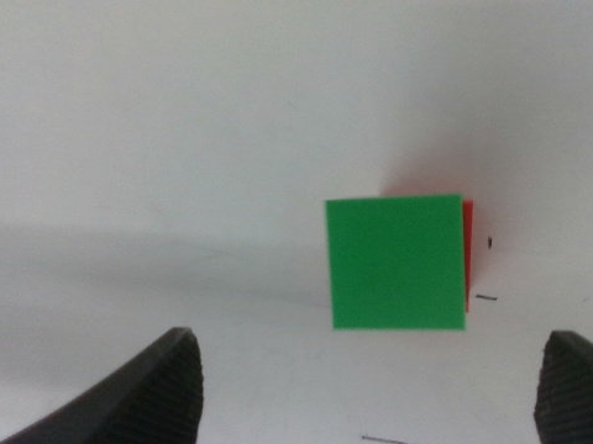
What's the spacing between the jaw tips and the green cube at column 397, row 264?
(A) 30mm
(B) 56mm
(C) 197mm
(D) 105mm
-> (D)
